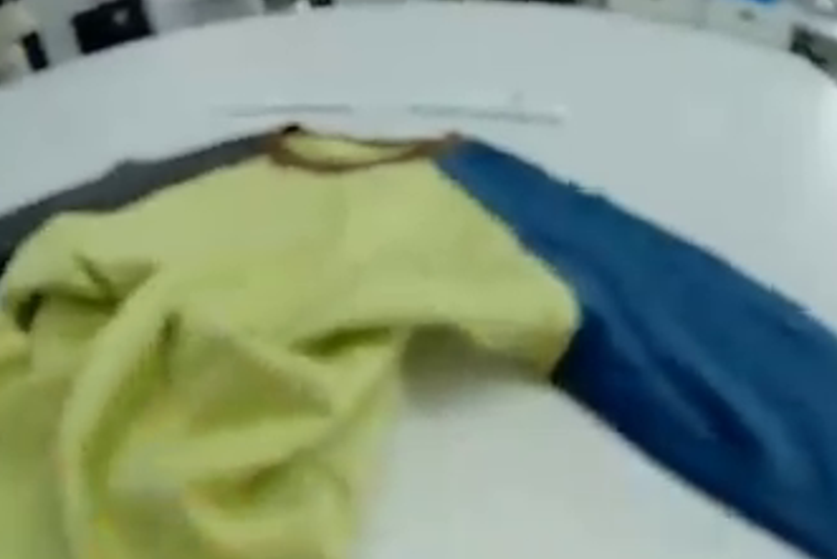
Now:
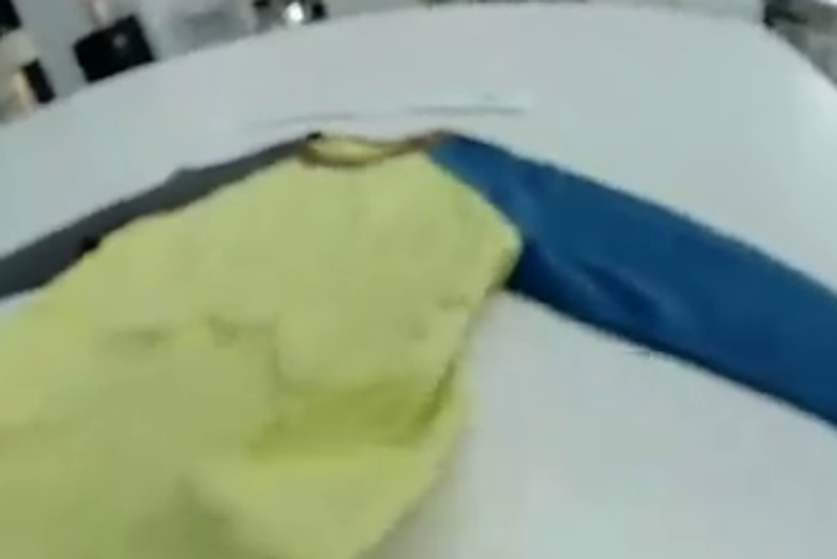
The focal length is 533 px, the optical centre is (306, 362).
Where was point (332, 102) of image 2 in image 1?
[332, 94]
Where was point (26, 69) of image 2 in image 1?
[25, 39]
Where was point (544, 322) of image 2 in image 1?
[599, 452]
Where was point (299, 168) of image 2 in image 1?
[268, 167]
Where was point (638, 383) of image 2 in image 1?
out of view
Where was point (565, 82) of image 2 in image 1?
[607, 92]
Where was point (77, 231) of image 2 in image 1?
[3, 225]
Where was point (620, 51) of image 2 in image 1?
[666, 67]
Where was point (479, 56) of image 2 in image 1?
[502, 54]
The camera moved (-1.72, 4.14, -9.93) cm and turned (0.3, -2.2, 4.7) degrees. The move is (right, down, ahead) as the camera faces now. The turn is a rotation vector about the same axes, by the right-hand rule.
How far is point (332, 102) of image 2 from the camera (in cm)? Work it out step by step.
Same point in image 1: (332, 94)
Lens distortion: too large to triangulate
Depth by eye ≈ 55.5 cm
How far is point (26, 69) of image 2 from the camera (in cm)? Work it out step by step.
Same point in image 1: (25, 39)
Lens distortion: too large to triangulate
Depth by eye ≈ 285.8 cm
